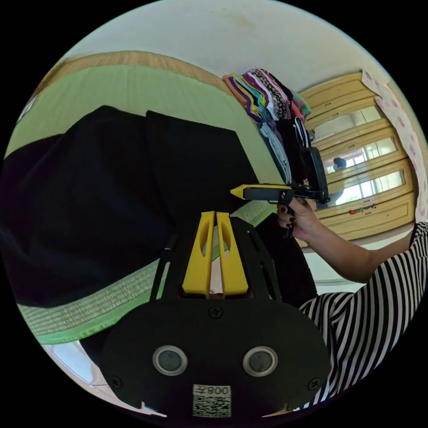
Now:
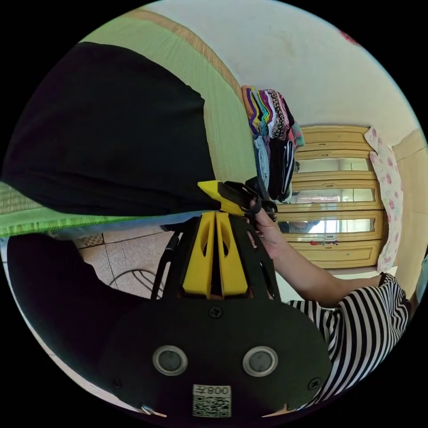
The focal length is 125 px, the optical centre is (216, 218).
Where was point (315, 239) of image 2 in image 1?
[354, 207]
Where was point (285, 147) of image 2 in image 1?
[294, 125]
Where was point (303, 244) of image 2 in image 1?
[343, 216]
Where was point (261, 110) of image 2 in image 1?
[254, 95]
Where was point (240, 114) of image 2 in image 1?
[233, 108]
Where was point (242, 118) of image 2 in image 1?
[237, 112]
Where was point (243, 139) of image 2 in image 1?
[247, 133]
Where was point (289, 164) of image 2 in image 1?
[305, 142]
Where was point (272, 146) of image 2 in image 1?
[280, 129]
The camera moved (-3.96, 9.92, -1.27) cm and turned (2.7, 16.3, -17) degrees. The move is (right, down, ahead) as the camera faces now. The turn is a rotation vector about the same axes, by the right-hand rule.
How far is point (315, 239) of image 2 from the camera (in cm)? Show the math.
Same point in image 1: (354, 207)
Lens distortion: too large to triangulate
Depth ≈ 143.7 cm
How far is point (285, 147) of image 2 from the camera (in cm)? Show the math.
Same point in image 1: (294, 125)
Lens distortion: too large to triangulate
Depth ≈ 71.7 cm
